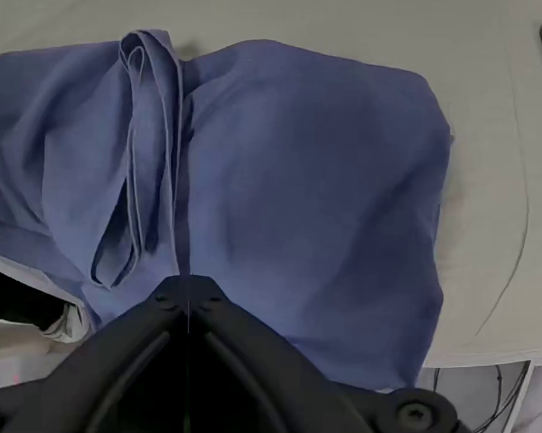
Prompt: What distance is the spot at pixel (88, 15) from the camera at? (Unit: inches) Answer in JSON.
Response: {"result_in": 9}

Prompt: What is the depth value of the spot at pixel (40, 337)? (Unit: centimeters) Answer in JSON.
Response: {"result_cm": 58}

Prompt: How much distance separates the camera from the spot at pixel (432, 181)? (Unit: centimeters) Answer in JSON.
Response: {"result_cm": 17}

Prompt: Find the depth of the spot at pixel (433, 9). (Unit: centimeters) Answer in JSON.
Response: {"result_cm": 22}

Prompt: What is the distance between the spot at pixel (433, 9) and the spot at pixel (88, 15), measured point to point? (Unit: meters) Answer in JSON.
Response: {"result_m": 0.30}

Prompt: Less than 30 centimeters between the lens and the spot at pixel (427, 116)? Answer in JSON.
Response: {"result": true}

